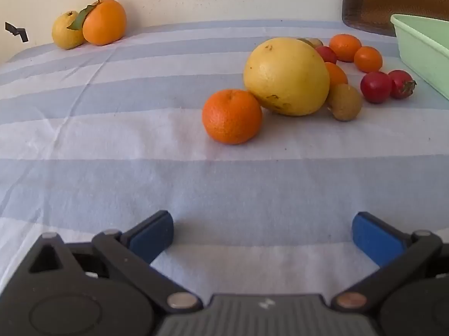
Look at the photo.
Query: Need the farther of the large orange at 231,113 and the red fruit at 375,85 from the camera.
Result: red fruit
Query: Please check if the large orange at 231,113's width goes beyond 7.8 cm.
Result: No
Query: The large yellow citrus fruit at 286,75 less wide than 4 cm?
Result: No
